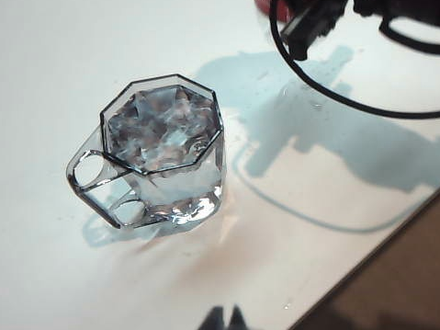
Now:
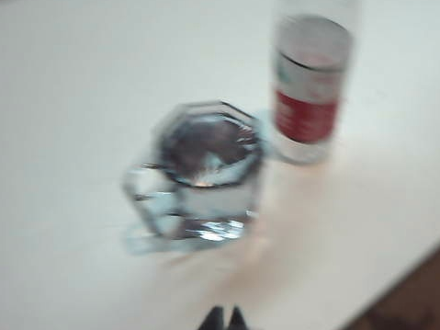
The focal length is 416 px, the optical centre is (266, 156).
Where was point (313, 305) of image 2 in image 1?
[289, 281]
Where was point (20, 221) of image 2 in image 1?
out of view
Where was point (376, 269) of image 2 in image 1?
[352, 238]
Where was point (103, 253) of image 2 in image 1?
[62, 246]
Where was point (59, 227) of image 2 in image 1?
[12, 223]
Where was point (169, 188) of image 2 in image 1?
[119, 176]
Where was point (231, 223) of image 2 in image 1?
[197, 204]
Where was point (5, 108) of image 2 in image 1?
out of view
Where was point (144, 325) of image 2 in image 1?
[112, 319]
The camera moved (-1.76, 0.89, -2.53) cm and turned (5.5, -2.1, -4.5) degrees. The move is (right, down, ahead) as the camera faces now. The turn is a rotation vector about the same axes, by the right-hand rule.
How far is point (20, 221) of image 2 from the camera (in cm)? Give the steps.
In image 1: out of view, so can't triangulate
Estimated depth ≈ 36.7 cm
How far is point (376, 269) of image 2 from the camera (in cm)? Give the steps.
In image 1: (352, 238)
Lens distortion: small
Without the rotation = (352, 238) rotated by (-5.5, 2.1, 4.5) degrees = (362, 289)
Disparity in y = 289 - 269 = 20 px
Pixels from centre = 289 - 156 = 133 px
Depth = (focal length · move down - pixels from centre · move ahead) / disparity = (416 · 0.89 - 133 · (-2.53)) / 20 = (370.24 - (-336.49)) / 20 = 706.73 / 20 = 35.3 cm
